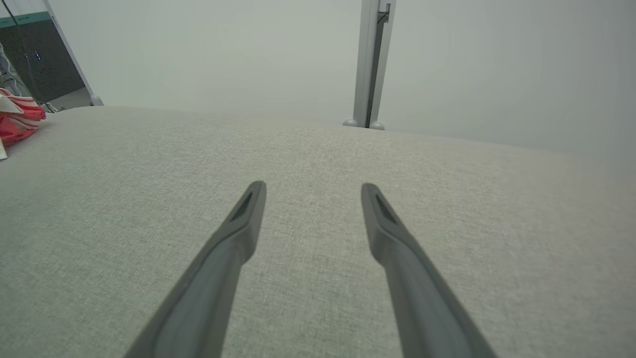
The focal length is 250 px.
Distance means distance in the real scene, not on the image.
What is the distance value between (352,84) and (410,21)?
0.177 m

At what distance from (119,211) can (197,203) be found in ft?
0.224

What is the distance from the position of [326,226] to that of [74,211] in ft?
0.756

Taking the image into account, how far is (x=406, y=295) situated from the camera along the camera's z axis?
64 mm

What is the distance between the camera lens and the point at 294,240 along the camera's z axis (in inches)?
7.23

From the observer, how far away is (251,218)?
0.280 feet

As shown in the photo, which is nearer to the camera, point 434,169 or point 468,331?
point 468,331

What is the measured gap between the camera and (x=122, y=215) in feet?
0.678

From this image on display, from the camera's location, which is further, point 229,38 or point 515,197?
point 229,38

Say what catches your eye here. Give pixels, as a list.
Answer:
- garment (17, 122)

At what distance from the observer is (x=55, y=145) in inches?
12.79

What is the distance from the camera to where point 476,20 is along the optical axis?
0.459m

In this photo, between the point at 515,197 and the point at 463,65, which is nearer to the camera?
the point at 515,197

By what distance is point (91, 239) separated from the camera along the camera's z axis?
0.187 meters

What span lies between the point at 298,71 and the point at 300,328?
1.953 ft

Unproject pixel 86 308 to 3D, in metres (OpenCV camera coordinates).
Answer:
(-0.146, 0.084, 0.145)

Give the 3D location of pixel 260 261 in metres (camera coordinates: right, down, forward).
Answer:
(-0.040, 0.060, 0.170)

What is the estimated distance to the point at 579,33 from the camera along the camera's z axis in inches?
16.51
